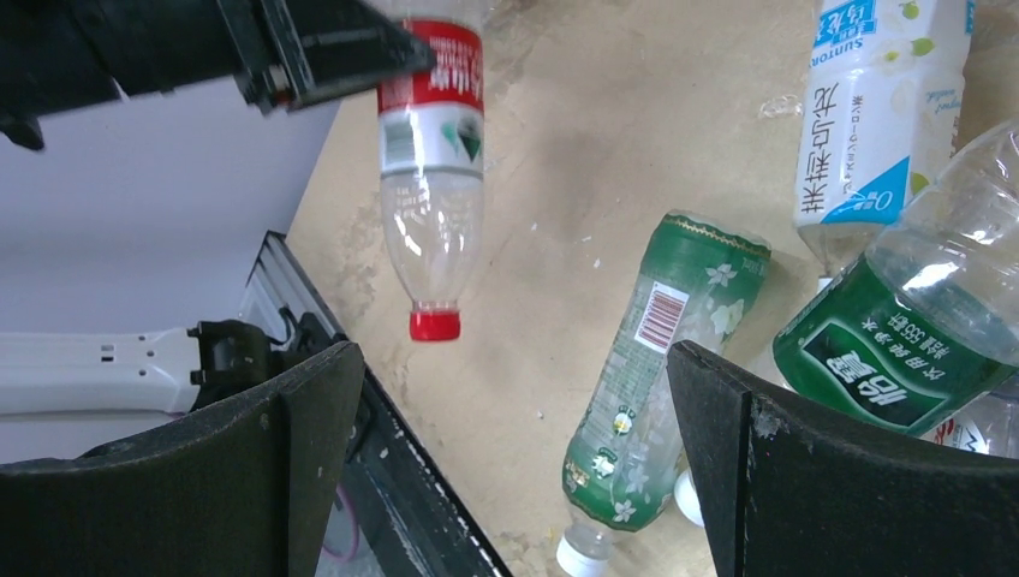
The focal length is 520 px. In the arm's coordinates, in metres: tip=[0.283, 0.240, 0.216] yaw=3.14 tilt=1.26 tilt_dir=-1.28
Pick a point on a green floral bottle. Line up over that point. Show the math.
Green floral bottle: pixel (705, 261)
Spot straight below the gripper: (755, 386)
Error right in the image: about 0.004 m
Error up in the image: about 0.059 m
Image right, in the arm's axes = (cos(yaw), sin(yaw)) = (cos(3.14), sin(3.14)) = (-1.000, 0.002)
Image up, in the arm's axes = (-sin(yaw), cos(yaw)) = (-0.002, -1.000)
Move = error right * image right + error up * image up = 0.004 * (-1.000, 0.002) + 0.059 * (-0.002, -1.000) = (-0.004, -0.059) m
New position = tip + move = (0.283, 0.240) + (-0.004, -0.059) = (0.279, 0.181) m
Distance to move = sqrt((-0.004)^2 + (-0.059)^2) = 0.059 m
Lined up before the move (within 0.02 m)? 0.059 >= 0.02, so no
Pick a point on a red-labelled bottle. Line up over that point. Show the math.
Red-labelled bottle: pixel (429, 101)
Spot straight below the gripper: (755, 386)
Error right in the image: about -0.113 m
Error up in the image: about 0.161 m
Image right, in the arm's axes = (cos(yaw), sin(yaw)) = (cos(3.14), sin(3.14)) = (-1.000, 0.002)
Image up, in the arm's axes = (-sin(yaw), cos(yaw)) = (-0.002, -1.000)
Move = error right * image right + error up * image up = -0.113 * (-1.000, 0.002) + 0.161 * (-0.002, -1.000) = (0.113, -0.161) m
New position = tip + move = (0.283, 0.240) + (0.113, -0.161) = (0.396, 0.079) m
Distance to move = sqrt(0.113^2 + (-0.161)^2) = 0.197 m
Lined up before the move (within 0.02 m)? 0.197 >= 0.02, so no
